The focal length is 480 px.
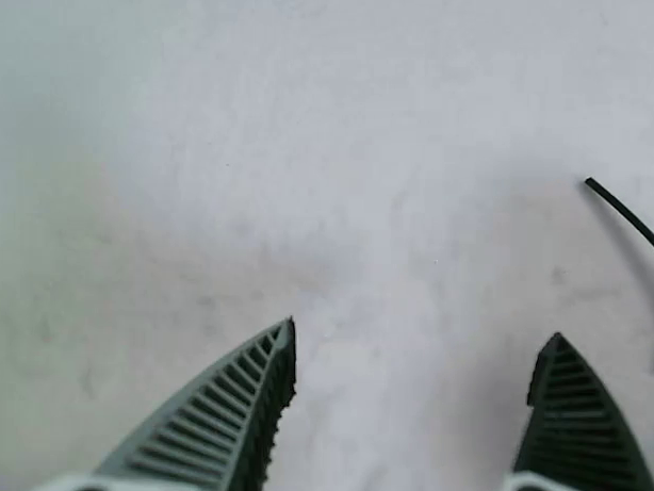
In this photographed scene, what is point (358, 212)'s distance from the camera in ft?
0.649

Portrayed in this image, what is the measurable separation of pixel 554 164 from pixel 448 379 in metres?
0.101

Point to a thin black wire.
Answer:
[625, 215]

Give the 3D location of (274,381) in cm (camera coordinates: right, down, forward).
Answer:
(-1.1, 2.9, 10.4)

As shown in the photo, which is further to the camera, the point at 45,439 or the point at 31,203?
the point at 31,203

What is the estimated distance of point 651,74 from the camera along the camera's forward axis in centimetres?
21.6

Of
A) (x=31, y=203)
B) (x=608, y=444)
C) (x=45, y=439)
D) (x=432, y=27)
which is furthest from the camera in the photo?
(x=432, y=27)

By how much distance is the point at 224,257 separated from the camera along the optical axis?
0.192 m

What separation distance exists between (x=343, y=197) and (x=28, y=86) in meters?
0.146

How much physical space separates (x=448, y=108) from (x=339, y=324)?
0.344 feet

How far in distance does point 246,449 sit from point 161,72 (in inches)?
7.01

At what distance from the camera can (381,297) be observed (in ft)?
0.621

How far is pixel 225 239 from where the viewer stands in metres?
0.194

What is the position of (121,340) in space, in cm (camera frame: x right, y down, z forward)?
(-7.8, 3.6, 18.4)

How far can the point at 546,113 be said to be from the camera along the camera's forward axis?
210 mm

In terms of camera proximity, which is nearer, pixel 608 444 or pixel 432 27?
pixel 608 444

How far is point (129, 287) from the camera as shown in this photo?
0.618 ft

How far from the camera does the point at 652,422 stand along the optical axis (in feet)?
0.591
